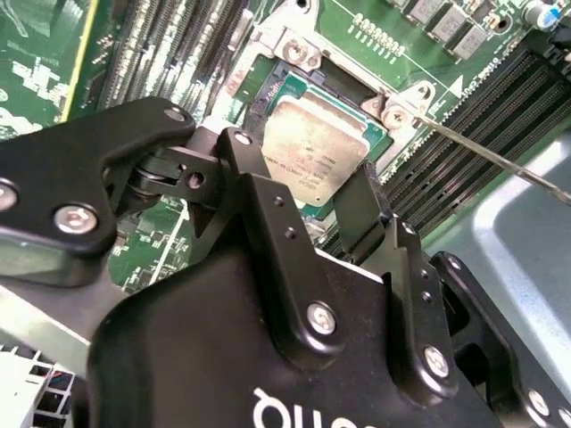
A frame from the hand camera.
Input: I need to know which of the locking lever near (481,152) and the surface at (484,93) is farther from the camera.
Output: surface at (484,93)
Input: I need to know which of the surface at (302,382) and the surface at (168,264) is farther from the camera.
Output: surface at (168,264)
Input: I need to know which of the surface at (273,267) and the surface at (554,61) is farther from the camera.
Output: surface at (554,61)
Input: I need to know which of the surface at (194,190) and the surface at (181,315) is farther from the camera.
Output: surface at (194,190)
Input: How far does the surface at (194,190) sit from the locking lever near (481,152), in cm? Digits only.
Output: 8.9
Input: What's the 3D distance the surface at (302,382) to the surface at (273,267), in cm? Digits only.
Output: 2.2
